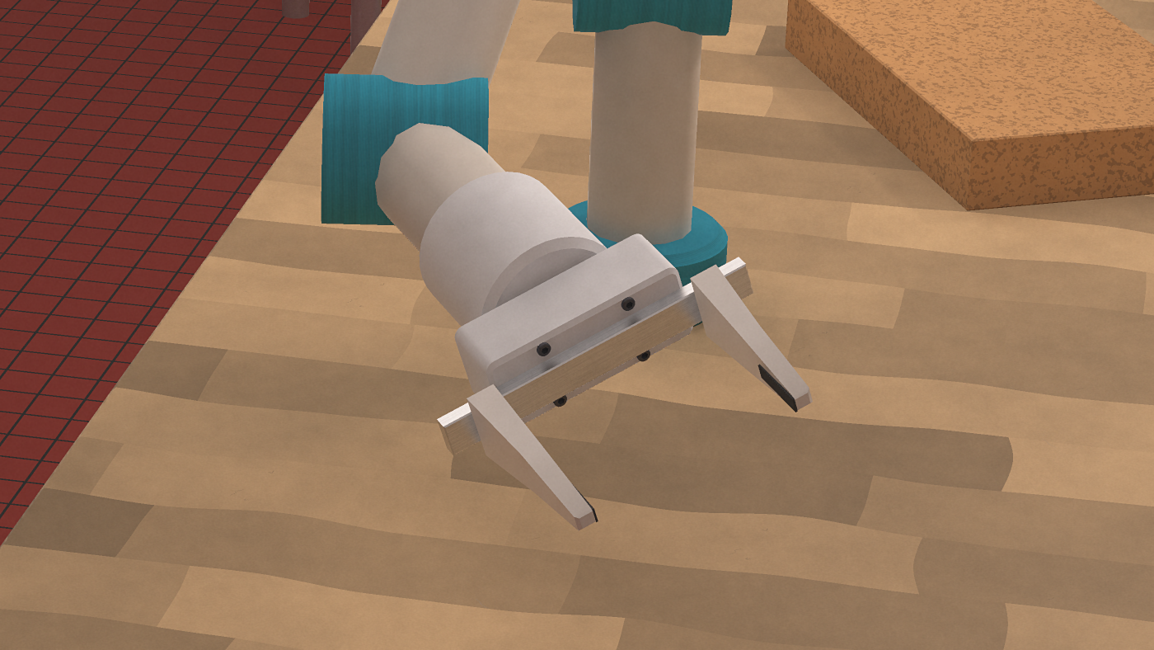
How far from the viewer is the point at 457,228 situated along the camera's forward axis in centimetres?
135.9

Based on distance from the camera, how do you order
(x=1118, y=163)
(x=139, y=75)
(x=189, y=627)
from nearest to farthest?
(x=189, y=627), (x=1118, y=163), (x=139, y=75)

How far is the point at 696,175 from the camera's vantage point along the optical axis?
173.6cm

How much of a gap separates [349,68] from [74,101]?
1865 mm

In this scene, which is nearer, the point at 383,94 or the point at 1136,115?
the point at 383,94

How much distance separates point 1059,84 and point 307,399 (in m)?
0.448

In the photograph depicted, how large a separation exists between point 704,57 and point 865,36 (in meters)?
0.100

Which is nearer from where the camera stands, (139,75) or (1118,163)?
(1118,163)

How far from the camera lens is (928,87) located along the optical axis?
5.763ft

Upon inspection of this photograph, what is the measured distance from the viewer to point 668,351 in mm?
1553

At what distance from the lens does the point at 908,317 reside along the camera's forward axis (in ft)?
5.238

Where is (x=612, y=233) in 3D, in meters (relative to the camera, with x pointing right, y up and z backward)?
(0.015, 0.037, -1.566)

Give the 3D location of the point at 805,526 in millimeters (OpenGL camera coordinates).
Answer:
(84, -74, -1412)

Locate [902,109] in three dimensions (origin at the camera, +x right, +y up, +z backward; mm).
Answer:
(150, 100, -1767)

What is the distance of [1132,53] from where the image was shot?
1.812 meters

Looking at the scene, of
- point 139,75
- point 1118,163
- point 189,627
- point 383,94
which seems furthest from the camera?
point 139,75

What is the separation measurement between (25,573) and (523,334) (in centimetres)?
19.9

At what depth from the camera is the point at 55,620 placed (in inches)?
52.01

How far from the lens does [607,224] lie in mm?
1566

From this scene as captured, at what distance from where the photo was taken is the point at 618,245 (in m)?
1.344

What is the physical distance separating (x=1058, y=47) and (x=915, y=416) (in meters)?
0.365

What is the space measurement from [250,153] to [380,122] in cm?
216.2
